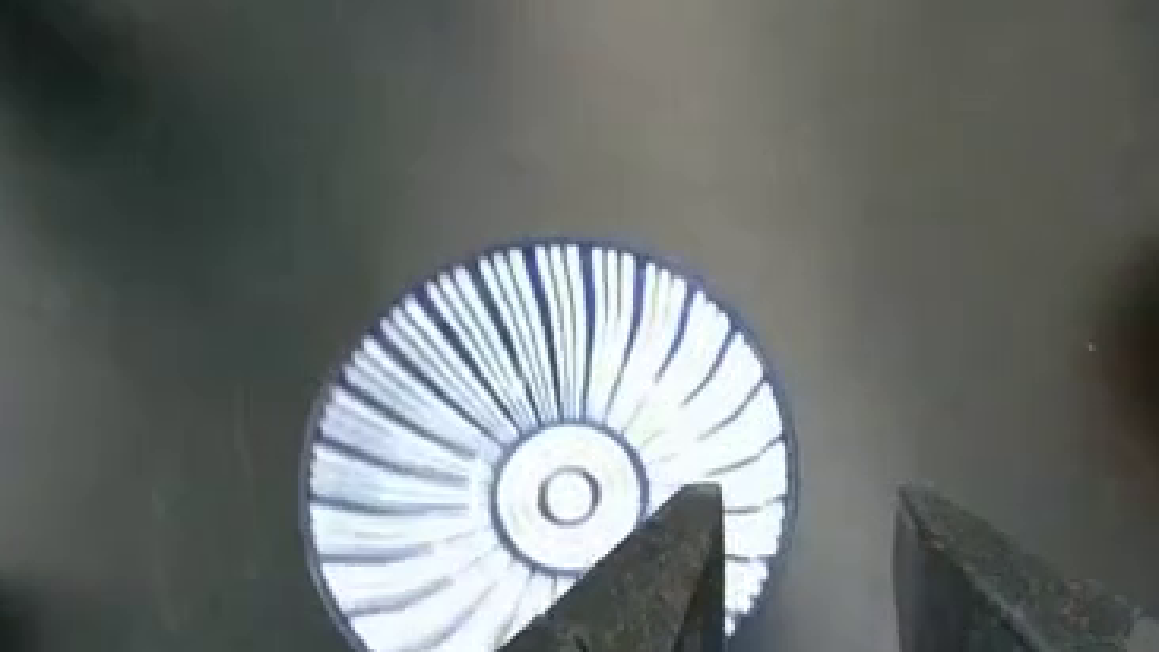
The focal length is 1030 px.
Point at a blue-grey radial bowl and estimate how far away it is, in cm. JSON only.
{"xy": [552, 390], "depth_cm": 29.9}
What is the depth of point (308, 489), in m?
0.246
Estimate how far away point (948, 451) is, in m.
0.306
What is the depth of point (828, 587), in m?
0.295
